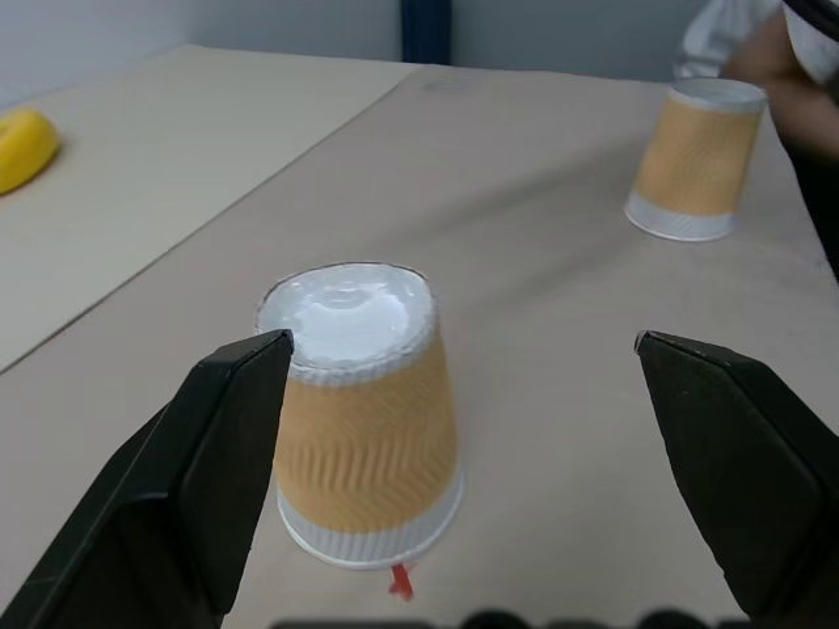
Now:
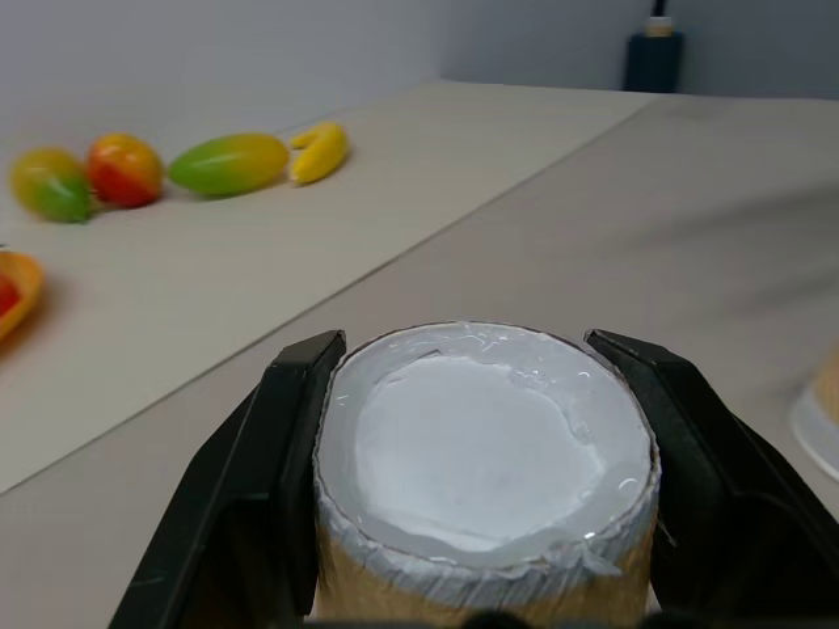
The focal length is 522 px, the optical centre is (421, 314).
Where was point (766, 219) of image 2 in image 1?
[512, 206]
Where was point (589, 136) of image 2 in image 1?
[350, 116]
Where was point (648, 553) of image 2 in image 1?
on the gripper
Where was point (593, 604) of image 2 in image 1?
on the gripper
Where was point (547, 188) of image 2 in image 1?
[300, 182]
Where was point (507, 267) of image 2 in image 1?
[245, 293]
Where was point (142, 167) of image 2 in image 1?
out of view
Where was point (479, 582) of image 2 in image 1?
moved
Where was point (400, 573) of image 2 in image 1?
moved
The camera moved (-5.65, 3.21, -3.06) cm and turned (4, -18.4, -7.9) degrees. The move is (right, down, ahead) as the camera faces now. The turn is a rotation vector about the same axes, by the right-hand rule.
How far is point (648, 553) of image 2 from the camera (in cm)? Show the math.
In image 1: it moves with the camera, so can't triangulate
Depth ≈ 6.4 cm
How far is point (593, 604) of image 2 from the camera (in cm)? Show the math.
In image 1: it moves with the camera, so can't triangulate
Depth ≈ 5.7 cm
